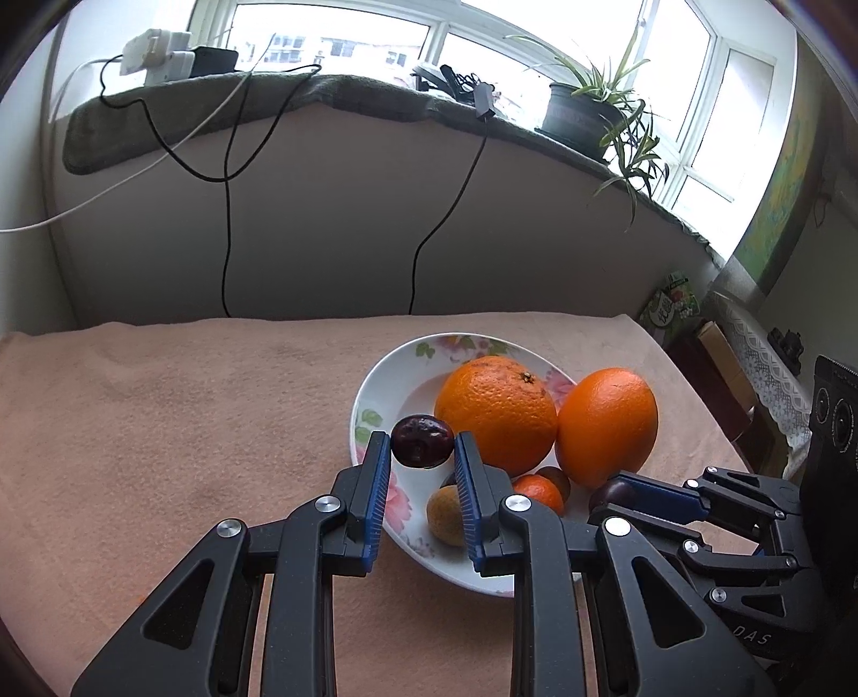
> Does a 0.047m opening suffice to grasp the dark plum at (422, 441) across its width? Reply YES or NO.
YES
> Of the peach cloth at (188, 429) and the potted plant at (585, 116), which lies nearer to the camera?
peach cloth
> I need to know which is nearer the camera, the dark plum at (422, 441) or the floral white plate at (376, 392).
dark plum
